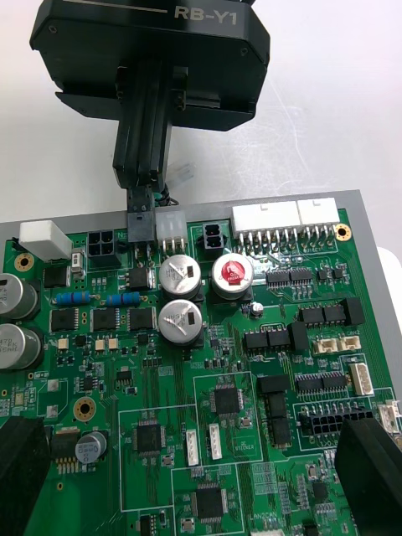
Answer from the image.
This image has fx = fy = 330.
From the camera's view, is the claim 'the white connector at (x=171, y=226) is not left of the black four-pin connector at (x=105, y=246)' mistaken?
Answer: No
If you nudge a selection box from the black four-pin connector at (x=105, y=246) to the white connector at (x=171, y=226) on this image using arrow keys, do you press left or right?
Answer: Right
